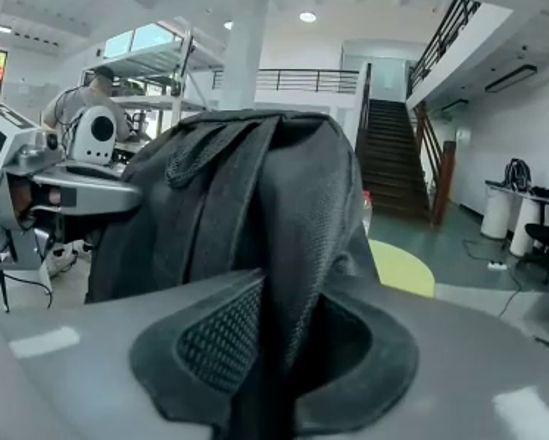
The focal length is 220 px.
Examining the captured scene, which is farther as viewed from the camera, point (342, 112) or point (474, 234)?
point (342, 112)

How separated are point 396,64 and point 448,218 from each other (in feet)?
17.98

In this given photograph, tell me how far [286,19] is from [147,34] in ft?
15.18

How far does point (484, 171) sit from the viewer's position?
317.6cm

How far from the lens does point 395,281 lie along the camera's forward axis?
0.89m

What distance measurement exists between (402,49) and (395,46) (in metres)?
0.27

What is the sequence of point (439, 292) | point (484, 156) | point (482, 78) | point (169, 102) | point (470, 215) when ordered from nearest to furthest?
point (169, 102), point (439, 292), point (482, 78), point (484, 156), point (470, 215)

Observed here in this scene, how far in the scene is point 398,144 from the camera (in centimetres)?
430.6

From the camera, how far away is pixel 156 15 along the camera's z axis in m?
1.74

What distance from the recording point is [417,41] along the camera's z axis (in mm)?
4638

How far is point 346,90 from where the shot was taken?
19.098 ft

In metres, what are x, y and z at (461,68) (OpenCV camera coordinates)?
(2.649, -1.906, 2.009)

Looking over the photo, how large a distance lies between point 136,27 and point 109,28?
0.63 m

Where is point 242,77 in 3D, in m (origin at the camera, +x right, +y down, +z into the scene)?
(-0.272, -1.121, 1.508)

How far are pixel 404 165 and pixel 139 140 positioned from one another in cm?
445.5

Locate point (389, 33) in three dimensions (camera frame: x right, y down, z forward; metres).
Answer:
(3.695, -5.596, 4.783)

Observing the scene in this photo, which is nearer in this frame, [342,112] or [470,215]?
[470,215]

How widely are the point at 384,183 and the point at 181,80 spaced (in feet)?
12.00

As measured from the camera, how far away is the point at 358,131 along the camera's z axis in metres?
3.10

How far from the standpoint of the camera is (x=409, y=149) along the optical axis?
4.19m

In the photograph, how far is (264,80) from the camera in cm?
652.6

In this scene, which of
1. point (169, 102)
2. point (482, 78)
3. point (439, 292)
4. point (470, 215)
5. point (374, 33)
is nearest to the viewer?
point (169, 102)

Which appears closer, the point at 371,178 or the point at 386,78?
the point at 371,178
